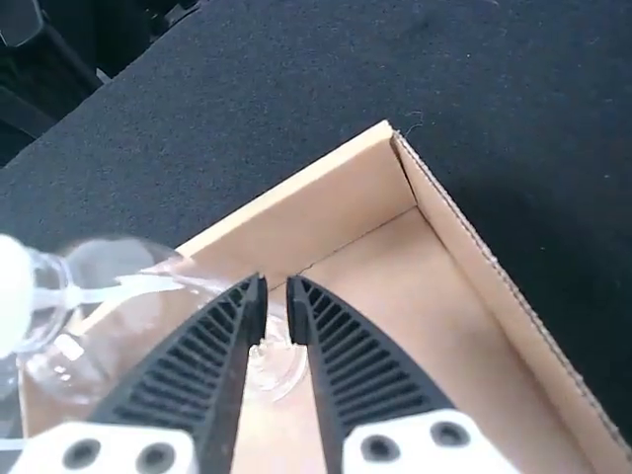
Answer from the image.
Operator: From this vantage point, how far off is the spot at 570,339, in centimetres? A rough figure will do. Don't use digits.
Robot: fourteen centimetres
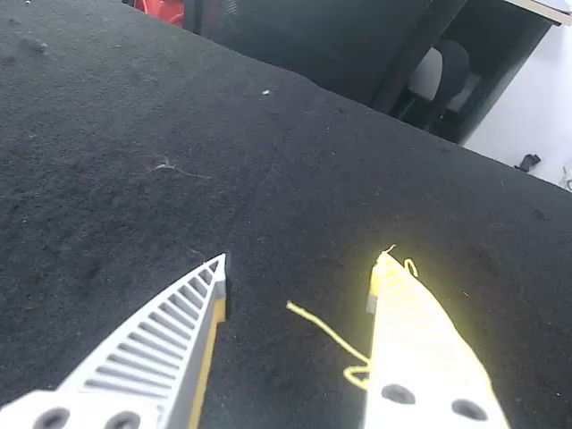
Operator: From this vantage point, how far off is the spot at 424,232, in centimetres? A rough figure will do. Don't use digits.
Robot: thirty-one centimetres
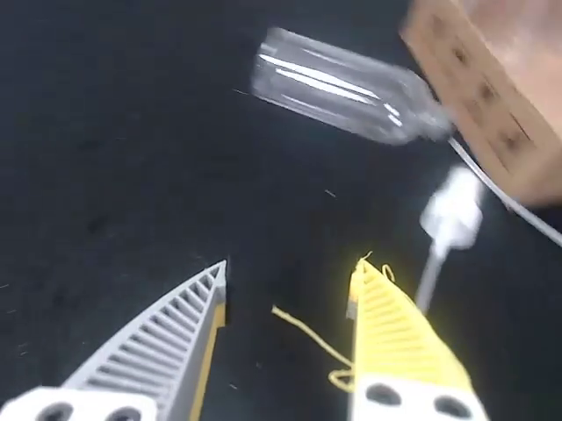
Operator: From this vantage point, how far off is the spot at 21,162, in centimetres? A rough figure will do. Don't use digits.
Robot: twenty-three centimetres
